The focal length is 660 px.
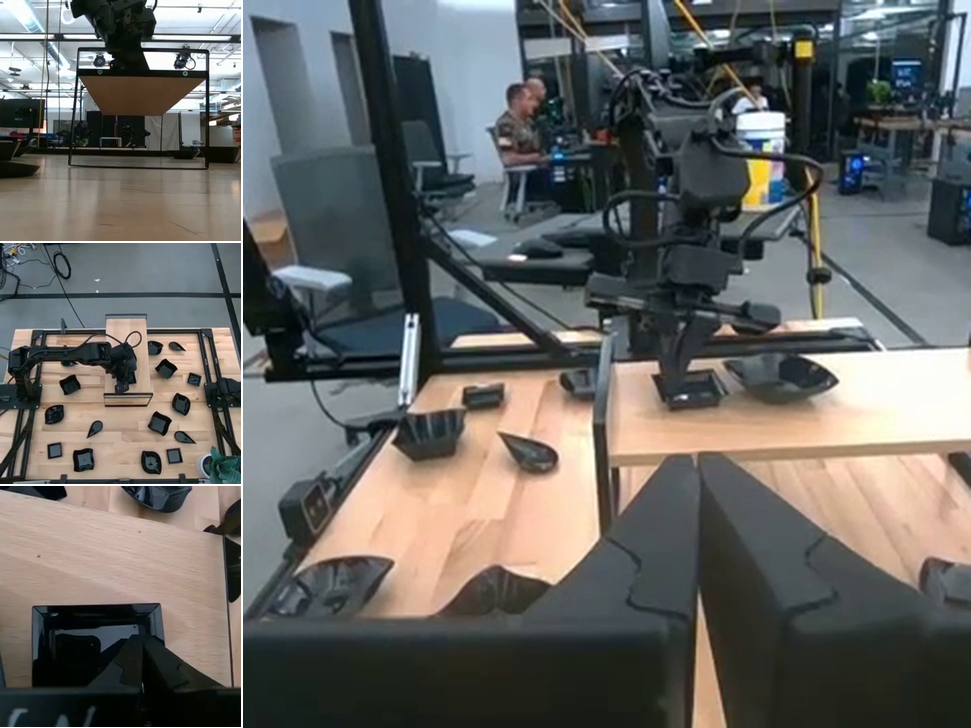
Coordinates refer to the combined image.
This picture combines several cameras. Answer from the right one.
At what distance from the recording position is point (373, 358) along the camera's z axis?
1091 millimetres

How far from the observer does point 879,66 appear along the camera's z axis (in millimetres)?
4963

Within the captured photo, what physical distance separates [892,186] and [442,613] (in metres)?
5.980

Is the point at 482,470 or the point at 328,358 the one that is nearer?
the point at 482,470

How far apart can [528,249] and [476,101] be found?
161.79 inches

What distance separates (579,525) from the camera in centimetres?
69.0

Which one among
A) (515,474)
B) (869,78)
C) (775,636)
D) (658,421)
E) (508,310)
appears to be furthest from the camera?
(869,78)

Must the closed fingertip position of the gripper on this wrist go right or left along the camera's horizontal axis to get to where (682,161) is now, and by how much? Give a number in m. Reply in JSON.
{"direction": "right", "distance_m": 0.048}

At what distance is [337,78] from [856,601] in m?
6.455

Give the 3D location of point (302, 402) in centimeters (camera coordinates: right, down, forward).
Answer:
(-133.9, 17.5, 296.2)

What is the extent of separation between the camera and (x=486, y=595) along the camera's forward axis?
22.15 inches

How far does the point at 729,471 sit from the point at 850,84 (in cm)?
576.7

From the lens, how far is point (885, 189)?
18.544 feet

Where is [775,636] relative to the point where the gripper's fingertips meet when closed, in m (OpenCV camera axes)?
(0.001, 0.008, -0.044)

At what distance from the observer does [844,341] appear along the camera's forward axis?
3.480 feet

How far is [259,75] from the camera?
520.0 cm

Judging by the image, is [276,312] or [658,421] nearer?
[658,421]

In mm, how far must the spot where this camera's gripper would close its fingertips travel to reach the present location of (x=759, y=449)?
434

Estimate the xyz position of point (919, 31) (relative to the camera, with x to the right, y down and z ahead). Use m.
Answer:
(2.340, -2.492, 4.804)

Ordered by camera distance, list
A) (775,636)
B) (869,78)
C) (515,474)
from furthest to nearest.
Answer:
(869,78), (515,474), (775,636)

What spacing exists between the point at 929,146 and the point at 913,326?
10.047 ft

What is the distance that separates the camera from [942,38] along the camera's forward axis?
473.8 centimetres

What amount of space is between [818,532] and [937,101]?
5777mm

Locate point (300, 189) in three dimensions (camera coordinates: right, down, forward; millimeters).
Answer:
(-948, -542, 2083)

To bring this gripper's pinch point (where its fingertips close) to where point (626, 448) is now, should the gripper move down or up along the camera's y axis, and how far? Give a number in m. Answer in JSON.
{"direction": "down", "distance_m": 0.050}

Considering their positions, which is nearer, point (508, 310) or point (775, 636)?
point (775, 636)

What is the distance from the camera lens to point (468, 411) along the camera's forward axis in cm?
95.3
